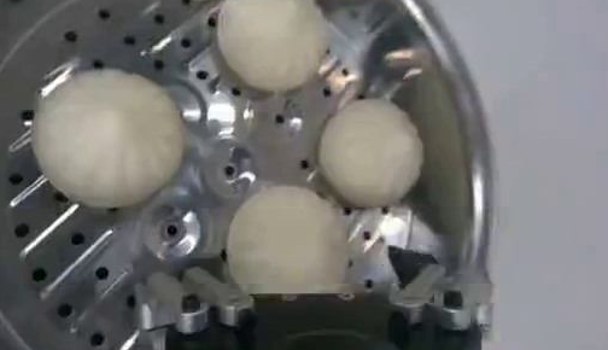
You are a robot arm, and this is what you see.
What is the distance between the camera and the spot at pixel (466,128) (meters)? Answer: ~0.254 m
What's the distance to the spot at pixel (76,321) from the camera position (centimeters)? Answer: ~20.5 cm
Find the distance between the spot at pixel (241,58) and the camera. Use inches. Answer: ~9.5 in
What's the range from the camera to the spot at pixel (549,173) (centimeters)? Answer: ~41.0 cm
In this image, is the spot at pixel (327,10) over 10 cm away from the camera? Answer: yep
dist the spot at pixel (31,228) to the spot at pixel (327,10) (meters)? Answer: ~0.230 m
